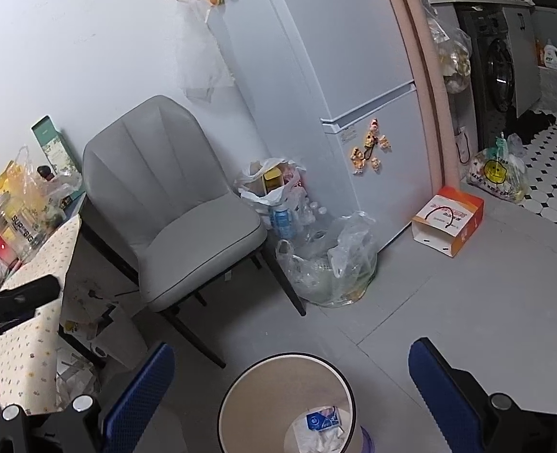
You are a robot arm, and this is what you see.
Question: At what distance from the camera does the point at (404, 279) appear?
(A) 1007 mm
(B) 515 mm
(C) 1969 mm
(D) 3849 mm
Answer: (A)

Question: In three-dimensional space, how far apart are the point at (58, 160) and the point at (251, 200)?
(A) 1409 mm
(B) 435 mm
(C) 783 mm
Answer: (C)

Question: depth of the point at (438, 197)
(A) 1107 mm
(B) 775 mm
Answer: (A)

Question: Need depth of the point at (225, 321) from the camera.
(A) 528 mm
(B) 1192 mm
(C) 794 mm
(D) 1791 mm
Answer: (B)

